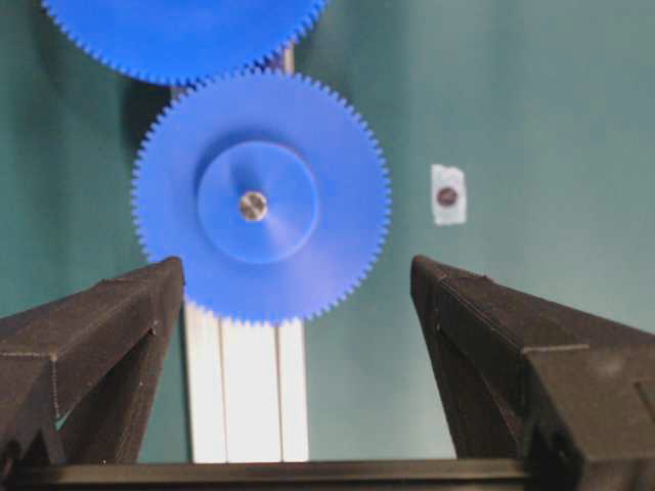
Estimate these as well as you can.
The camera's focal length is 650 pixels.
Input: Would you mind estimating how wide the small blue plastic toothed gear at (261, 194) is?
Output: 12.2 cm
